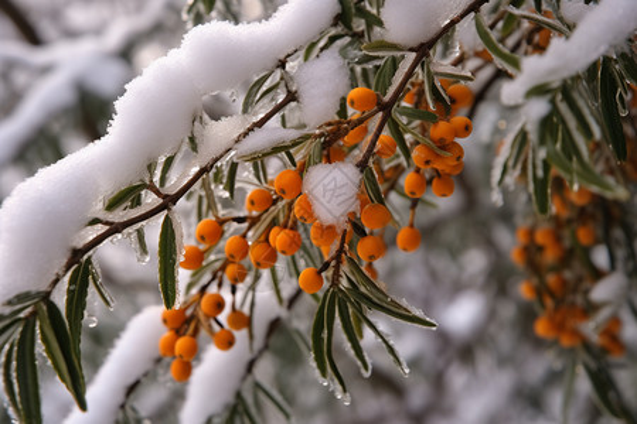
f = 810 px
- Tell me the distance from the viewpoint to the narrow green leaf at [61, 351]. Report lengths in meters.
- About 0.286 m
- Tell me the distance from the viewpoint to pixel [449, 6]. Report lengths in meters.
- About 0.315 m
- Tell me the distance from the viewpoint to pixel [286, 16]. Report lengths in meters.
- About 0.331 m
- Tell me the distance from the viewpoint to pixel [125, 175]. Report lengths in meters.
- About 0.300 m
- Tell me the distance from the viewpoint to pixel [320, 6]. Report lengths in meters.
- About 0.333 m
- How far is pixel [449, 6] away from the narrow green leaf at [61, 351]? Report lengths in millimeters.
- About 193 mm
